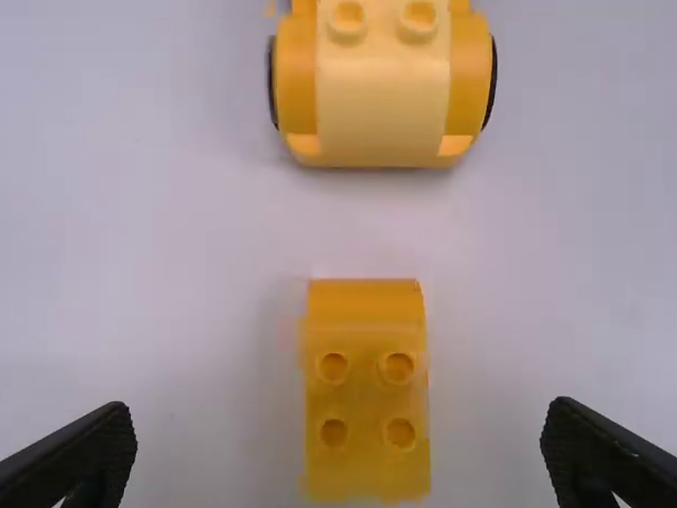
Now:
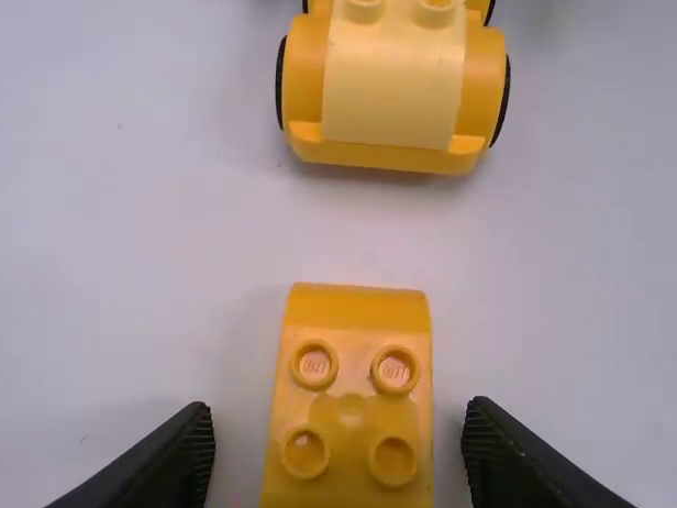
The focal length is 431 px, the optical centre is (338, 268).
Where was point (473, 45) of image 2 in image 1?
[457, 43]
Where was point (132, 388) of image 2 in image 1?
[188, 378]
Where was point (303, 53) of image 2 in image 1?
[292, 69]
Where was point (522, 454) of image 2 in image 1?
on the gripper
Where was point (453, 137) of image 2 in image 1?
[443, 139]
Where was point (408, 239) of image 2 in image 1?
[405, 225]
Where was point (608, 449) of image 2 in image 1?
[572, 394]
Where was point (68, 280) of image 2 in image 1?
[113, 292]
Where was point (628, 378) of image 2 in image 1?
[594, 336]
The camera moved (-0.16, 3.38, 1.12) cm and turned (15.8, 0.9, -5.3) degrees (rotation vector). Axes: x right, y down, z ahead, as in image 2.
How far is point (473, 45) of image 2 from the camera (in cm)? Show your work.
Match in image 1: (457, 43)
Lens distortion: small
Corrected for the turn = (457, 43) rotated by (-15.8, -0.9, 5.3) degrees = (452, 189)
Shift in y = 189 - 45 = 144 px
Pixels from centre = 189 - 268 = -79 px
Depth = (focal length · move down - pixels from centre · move ahead) / shift = (431 · 3.38 - (-79) · 1.12) / 144 = (1456.78 - (-88.48)) / 144 = 1545.26 / 144 = 10.7 cm
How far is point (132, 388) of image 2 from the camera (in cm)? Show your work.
Match in image 1: (188, 378)
Lens distortion: small
Corrected for the turn = (188, 378) rotated by (-15.8, -0.9, 5.3) degrees = (146, 502)
Shift in y = 502 - 388 = 114 px
Pixels from centre = 502 - 268 = 234 px
Depth = (focal length · move down - pixels from centre · move ahead) / shift = (431 · 3.38 - 234 · 1.12) / 114 = (1456.78 - 262.08) / 114 = 1194.7 / 114 = 10.5 cm
